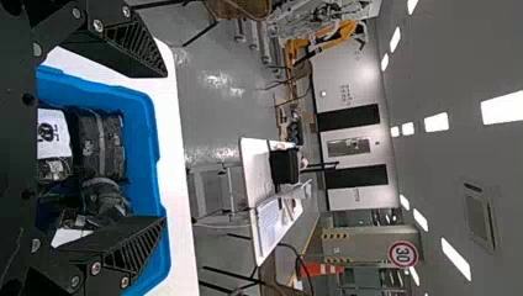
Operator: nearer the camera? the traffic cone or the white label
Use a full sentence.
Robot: Comparing the traffic cone with the white label, the nearer to the camera is the white label.
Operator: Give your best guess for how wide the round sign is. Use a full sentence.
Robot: Width-wise, the round sign comes in at 43 centimetres.
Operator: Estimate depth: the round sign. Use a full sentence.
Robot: Seen from the camera, the round sign lies at a depth of 436 centimetres.
